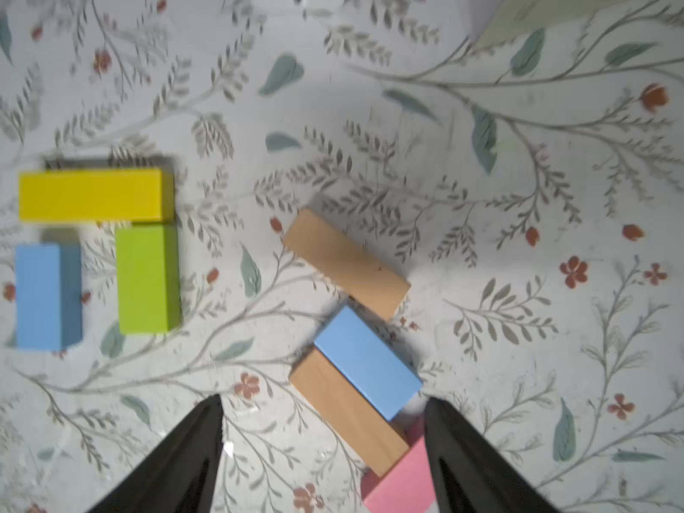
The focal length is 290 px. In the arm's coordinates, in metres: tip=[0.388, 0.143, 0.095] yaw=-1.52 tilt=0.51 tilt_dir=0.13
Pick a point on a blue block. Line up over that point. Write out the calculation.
Blue block: pixel (352, 346)
Spot straight below the gripper: (334, 351)
Error right in the image: about 0.010 m
Error up in the image: about 0.002 m
Image right, in the arm's axes = (cos(yaw), sin(yaw)) = (cos(-1.52), sin(-1.52)) = (0.051, -0.999)
Image up, in the arm's axes = (-sin(yaw), cos(yaw)) = (0.999, 0.051)
Move = error right * image right + error up * image up = 0.010 * (0.051, -0.999) + 0.002 * (0.999, 0.051) = (0.003, -0.010) m
Target = tip + move = (0.388, 0.143) + (0.003, -0.010) = (0.391, 0.133) m
Distance to move = sqrt(0.003^2 + (-0.010)^2) = 0.010 m
Lined up to begin with (within 0.02 m)? 0.010 < 0.02, so yes
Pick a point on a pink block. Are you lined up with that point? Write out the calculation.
Pink block: pixel (403, 492)
Spot straight below the gripper: (334, 351)
Error right in the image: about 0.040 m
Error up in the image: about -0.076 m
Image right, in the arm's axes = (cos(yaw), sin(yaw)) = (cos(-1.52), sin(-1.52)) = (0.051, -0.999)
Image up, in the arm's axes = (-sin(yaw), cos(yaw)) = (0.999, 0.051)
Move = error right * image right + error up * image up = 0.040 * (0.051, -0.999) + (-0.076) * (0.999, 0.051) = (-0.074, -0.044) m
Target = tip + move = (0.388, 0.143) + (-0.074, -0.044) = (0.314, 0.099) m
Distance to move = sqrt((-0.074)^2 + (-0.044)^2) = 0.086 m
Lined up (within 0.02 m)? 0.086 >= 0.02, so no
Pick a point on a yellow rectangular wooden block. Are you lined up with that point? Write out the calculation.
Yellow rectangular wooden block: pixel (81, 195)
Spot straight below the gripper: (334, 351)
Error right in the image: about -0.152 m
Error up in the image: about 0.084 m
Image right, in the arm's axes = (cos(yaw), sin(yaw)) = (cos(-1.52), sin(-1.52)) = (0.051, -0.999)
Image up, in the arm's axes = (-sin(yaw), cos(yaw)) = (0.999, 0.051)
Move = error right * image right + error up * image up = -0.152 * (0.051, -0.999) + 0.084 * (0.999, 0.051) = (0.076, 0.156) m
Target = tip + move = (0.388, 0.143) + (0.076, 0.156) = (0.464, 0.299) m
Distance to move = sqrt(0.076^2 + 0.156^2) = 0.174 m
Lined up (within 0.02 m)? 0.174 >= 0.02, so no
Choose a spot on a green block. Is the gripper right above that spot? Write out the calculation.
Green block: pixel (146, 243)
Spot straight below the gripper: (334, 351)
Error right in the image: about -0.111 m
Error up in the image: about 0.058 m
Image right, in the arm's axes = (cos(yaw), sin(yaw)) = (cos(-1.52), sin(-1.52)) = (0.051, -0.999)
Image up, in the arm's axes = (-sin(yaw), cos(yaw)) = (0.999, 0.051)
Move = error right * image right + error up * image up = -0.111 * (0.051, -0.999) + 0.058 * (0.999, 0.051) = (0.052, 0.114) m
Target = tip + move = (0.388, 0.143) + (0.052, 0.114) = (0.440, 0.257) m
Distance to move = sqrt(0.052^2 + 0.114^2) = 0.125 m
Lined up (within 0.02 m)? 0.125 >= 0.02, so no
